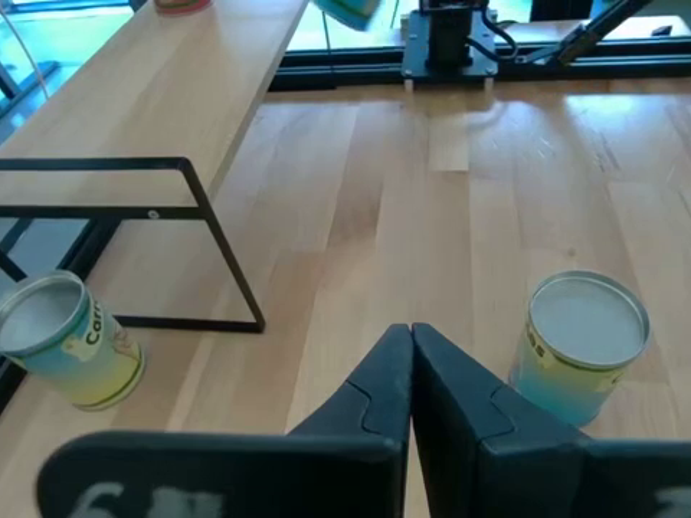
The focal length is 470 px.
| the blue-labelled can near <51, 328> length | 0.112 m |
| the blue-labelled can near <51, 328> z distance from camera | 0.323 m |
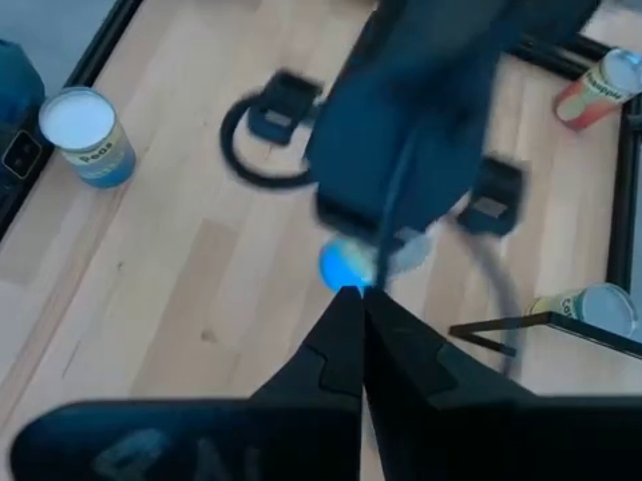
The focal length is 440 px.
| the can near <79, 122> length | 0.109 m |
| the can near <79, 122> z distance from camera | 0.423 m |
